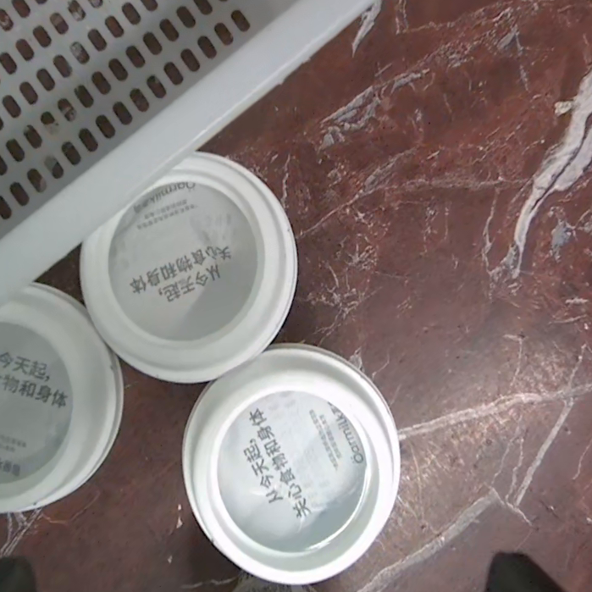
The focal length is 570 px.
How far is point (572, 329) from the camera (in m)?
0.263
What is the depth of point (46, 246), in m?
0.156
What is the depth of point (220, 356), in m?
0.183
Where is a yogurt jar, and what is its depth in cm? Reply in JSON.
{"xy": [290, 450], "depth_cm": 19.4}
